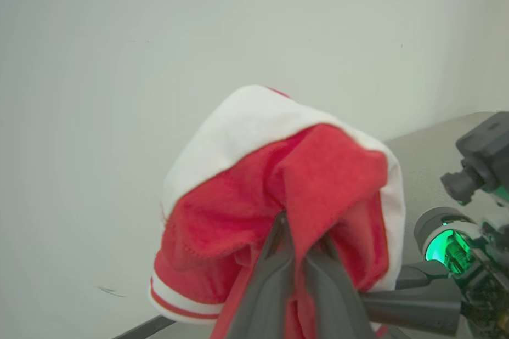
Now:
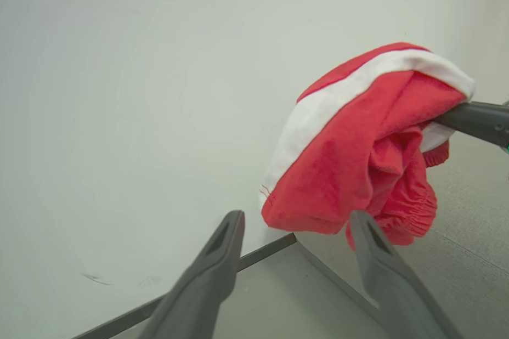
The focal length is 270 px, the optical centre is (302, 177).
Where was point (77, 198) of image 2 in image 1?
[95, 215]
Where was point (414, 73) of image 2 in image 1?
moved
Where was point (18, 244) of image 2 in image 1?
[40, 261]
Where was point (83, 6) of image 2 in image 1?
[99, 39]
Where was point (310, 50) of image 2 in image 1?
[311, 68]
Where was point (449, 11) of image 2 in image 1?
[445, 22]
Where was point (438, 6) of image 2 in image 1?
[434, 19]
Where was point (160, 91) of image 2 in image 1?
[171, 113]
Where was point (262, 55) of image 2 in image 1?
[265, 75]
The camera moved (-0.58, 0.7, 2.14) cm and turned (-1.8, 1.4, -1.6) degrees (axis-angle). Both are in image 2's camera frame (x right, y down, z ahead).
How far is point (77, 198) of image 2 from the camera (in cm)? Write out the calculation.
Same point in image 1: (95, 215)
Lens distortion: too large to triangulate
Depth ≈ 42.1 cm
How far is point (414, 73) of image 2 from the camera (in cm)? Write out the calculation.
Same point in image 1: it moved, so can't triangulate
Depth ≈ 19.0 cm
